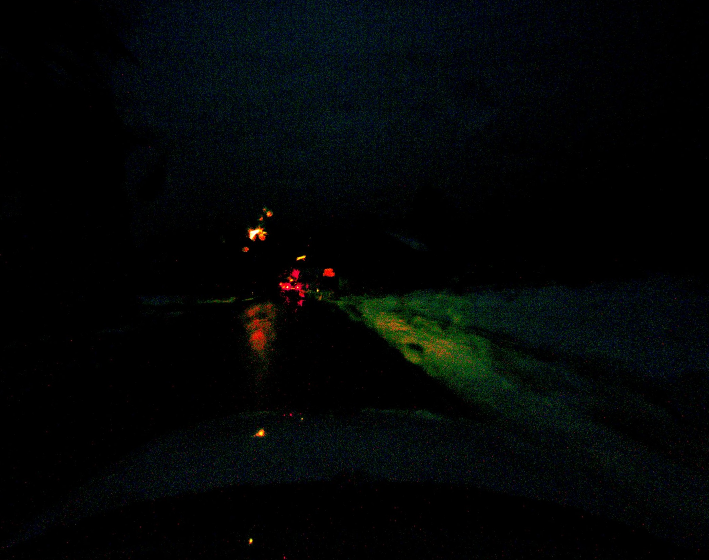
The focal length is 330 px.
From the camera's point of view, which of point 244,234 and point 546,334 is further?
point 244,234

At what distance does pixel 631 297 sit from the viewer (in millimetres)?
14431

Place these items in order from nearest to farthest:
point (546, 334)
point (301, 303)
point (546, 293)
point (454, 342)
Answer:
point (454, 342) → point (546, 334) → point (546, 293) → point (301, 303)

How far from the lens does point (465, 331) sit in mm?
8109

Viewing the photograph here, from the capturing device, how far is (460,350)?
260 inches

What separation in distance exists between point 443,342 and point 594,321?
477 cm

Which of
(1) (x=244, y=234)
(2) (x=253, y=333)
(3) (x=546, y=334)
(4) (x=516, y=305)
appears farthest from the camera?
(1) (x=244, y=234)

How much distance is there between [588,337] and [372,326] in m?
5.64

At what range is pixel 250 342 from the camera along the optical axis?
824 cm

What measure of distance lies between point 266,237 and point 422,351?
4847 cm

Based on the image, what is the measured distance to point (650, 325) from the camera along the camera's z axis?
7.95 meters

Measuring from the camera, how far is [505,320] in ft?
34.3

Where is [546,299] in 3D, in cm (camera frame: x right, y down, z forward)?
(860, 87, 1562)

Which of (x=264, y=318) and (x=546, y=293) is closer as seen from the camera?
(x=264, y=318)

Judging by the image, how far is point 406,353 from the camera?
6.98 meters

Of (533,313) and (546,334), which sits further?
(533,313)

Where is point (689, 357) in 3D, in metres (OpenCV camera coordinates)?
(4.93, 1.13, 5.29)

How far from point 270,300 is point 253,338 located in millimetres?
19173

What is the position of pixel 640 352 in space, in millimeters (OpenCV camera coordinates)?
(4657, 1167, 5789)

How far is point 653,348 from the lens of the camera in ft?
19.6

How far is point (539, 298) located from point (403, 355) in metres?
11.9

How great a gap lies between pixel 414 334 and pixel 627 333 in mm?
4306

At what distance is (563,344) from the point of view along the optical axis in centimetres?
673
